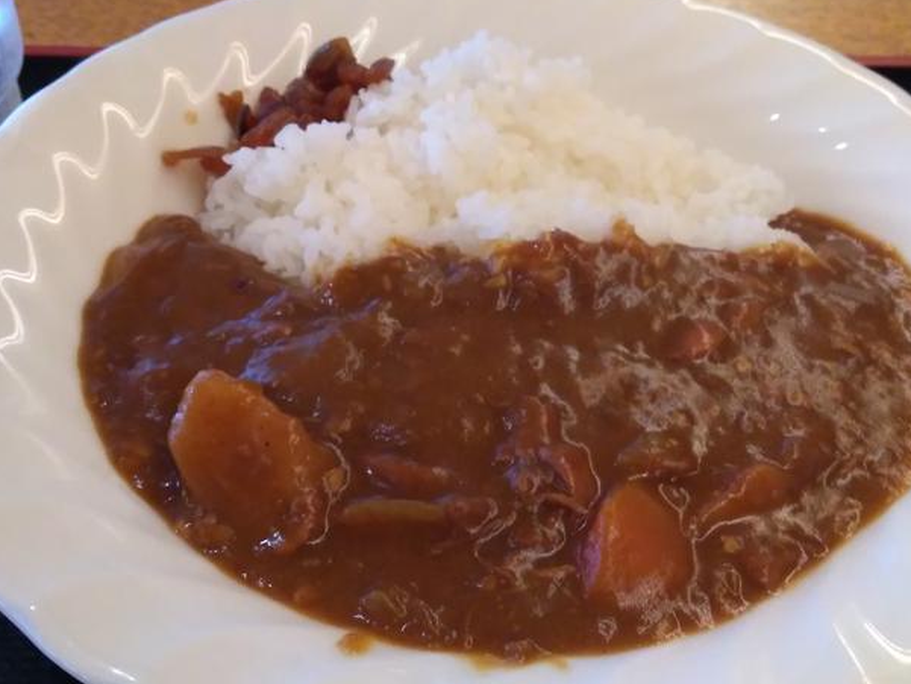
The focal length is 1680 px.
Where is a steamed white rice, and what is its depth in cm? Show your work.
Pixel: (482, 169)
Edges: (211, 188), (773, 173)
Apparent span = √((773 − 211)² + (188 − 173)²) = 562 px
True span ≈ 13.9 cm
Distance = focal length × true span ÷ apparent span = 1680 × 13.9 ÷ 562 = 41.6 cm
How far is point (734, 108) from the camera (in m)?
0.418
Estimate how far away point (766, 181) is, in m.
0.404
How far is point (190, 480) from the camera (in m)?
0.320
